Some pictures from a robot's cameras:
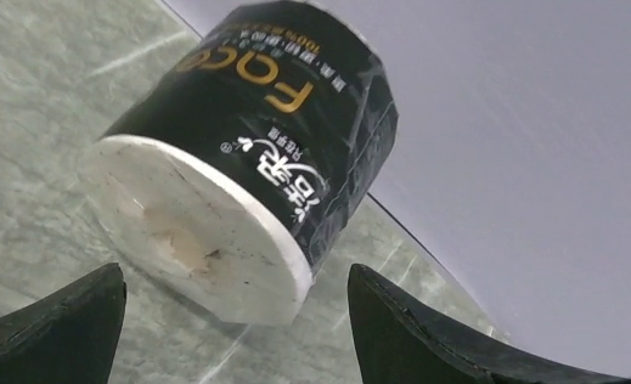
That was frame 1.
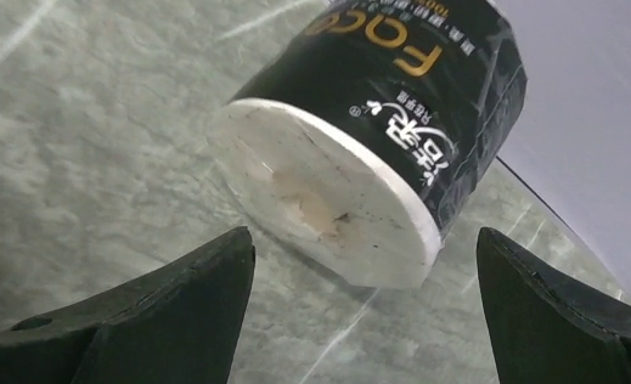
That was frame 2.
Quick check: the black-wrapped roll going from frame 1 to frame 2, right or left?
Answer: right
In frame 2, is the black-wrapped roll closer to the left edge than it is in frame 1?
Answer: no
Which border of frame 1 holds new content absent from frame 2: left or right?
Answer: right
